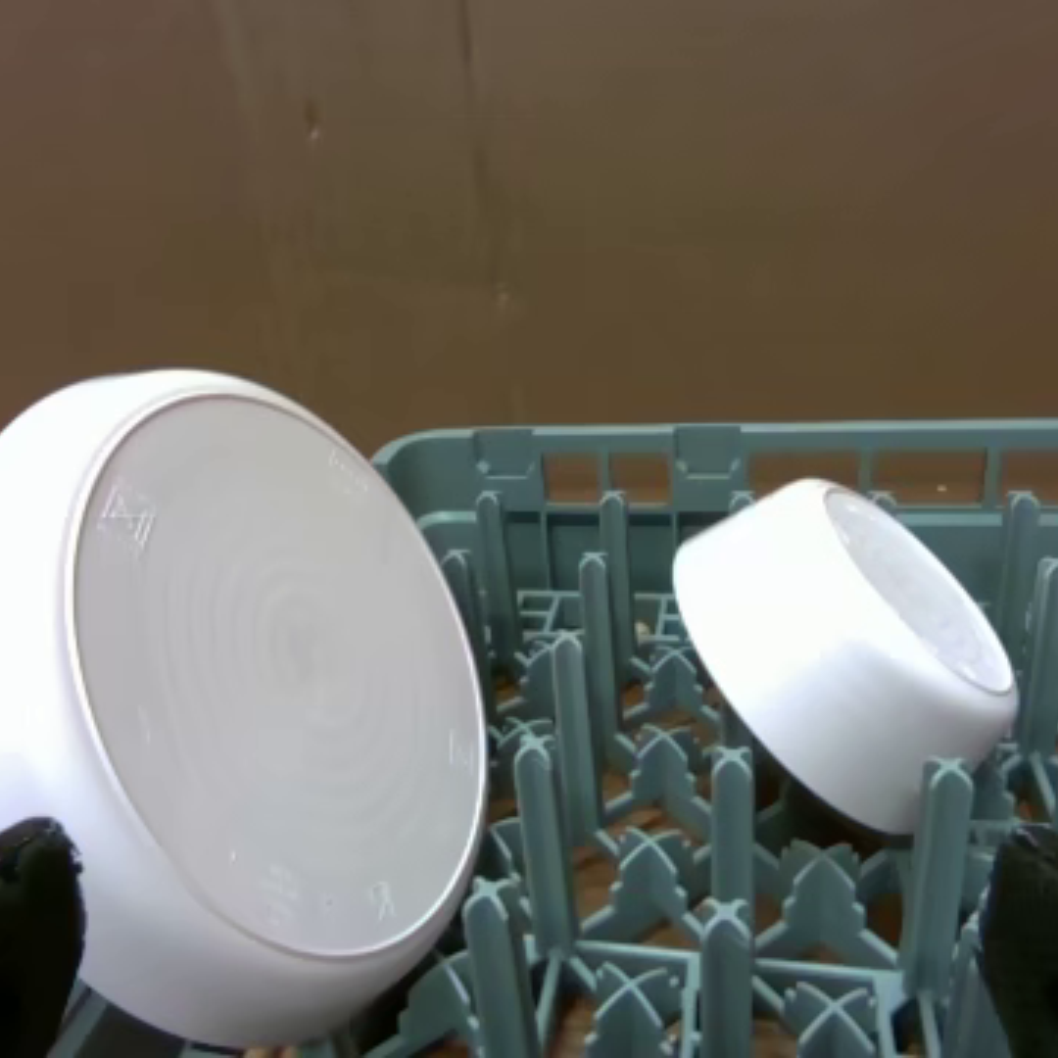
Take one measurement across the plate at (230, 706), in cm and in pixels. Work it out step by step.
Physical size ≈ 16.6 cm
Opposite edges: (10, 425), (407, 968)
Apparent size = √((407 − 10)² + (968 − 425)²) = 673 px
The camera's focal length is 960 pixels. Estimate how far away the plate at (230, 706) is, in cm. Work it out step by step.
Depth = focal length × physical size / apparent size = 960 × 16.6 / 673 = 23.7 cm
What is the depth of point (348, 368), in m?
0.63
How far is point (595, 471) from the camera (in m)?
0.47
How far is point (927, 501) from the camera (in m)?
0.44
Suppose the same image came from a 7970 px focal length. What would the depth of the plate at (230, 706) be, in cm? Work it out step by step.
Depth = focal length × physical size / apparent size = 7970 × 16.6 / 673 = 196.6 cm
